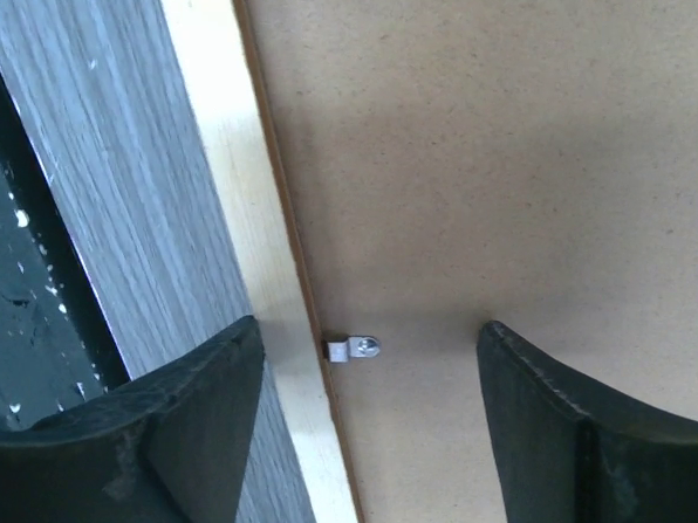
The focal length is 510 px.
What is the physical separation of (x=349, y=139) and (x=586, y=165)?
59 mm

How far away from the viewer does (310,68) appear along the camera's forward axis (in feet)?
0.392

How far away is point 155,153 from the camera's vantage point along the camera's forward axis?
0.464 ft

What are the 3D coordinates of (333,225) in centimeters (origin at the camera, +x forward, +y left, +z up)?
(13.7, 0.4, 1.0)

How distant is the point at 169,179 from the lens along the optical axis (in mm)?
145

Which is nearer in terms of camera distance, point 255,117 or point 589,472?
point 589,472

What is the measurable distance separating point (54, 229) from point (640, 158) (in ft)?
0.540

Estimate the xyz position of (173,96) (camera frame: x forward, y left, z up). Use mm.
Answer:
(134, 45, 43)

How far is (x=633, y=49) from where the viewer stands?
11.0cm

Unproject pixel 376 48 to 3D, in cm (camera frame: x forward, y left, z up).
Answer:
(11.6, -0.6, 4.8)

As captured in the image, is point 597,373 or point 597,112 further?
point 597,373

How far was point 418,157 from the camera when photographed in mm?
126

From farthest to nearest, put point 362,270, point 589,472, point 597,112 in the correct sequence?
1. point 362,270
2. point 597,112
3. point 589,472

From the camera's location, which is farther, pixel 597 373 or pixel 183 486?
pixel 597 373

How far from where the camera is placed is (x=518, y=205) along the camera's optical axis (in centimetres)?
12.9

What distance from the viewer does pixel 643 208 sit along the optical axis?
4.96 inches

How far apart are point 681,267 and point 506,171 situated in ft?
0.188

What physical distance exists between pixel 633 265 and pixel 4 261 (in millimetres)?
186

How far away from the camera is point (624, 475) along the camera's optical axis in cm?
6.0

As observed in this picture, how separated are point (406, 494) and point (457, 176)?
122 millimetres

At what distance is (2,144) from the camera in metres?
0.145

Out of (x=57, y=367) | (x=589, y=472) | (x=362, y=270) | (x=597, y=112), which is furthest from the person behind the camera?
(x=57, y=367)

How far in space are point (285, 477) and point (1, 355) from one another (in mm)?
109
